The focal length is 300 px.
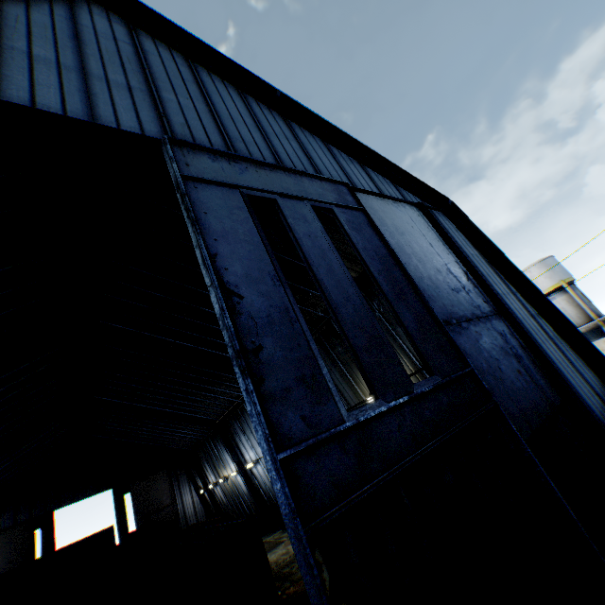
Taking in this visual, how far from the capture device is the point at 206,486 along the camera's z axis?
3928 centimetres

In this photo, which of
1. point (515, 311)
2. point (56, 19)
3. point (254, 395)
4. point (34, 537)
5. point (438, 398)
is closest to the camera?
point (254, 395)

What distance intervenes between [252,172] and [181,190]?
6.20 ft

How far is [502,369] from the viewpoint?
22.6 feet

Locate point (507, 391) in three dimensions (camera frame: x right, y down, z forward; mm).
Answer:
(4347, 1898, 6426)

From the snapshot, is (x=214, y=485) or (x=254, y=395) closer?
(x=254, y=395)

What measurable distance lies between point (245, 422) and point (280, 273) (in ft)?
86.2

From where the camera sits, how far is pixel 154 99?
6188 millimetres

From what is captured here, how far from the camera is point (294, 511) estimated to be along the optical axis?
9.42 ft

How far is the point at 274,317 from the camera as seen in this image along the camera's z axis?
422cm

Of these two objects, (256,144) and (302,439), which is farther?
(256,144)

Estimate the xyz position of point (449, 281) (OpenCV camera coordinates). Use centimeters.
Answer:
(400, -58, 823)

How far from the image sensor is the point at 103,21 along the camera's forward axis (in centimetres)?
702

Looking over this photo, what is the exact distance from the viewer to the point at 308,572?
2705 mm

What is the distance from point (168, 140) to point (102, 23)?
14.8 feet

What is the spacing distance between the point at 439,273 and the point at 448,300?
963 mm

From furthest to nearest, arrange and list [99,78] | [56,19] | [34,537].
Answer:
[34,537] > [56,19] > [99,78]

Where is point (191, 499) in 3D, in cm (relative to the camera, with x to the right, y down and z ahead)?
(-1517, 2692, 4131)

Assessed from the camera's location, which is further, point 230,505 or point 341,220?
point 230,505

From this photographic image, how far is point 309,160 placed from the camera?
27.2 ft

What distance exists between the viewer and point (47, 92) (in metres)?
4.79

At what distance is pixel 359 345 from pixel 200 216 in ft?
10.4

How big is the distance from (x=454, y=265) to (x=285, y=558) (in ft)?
66.2
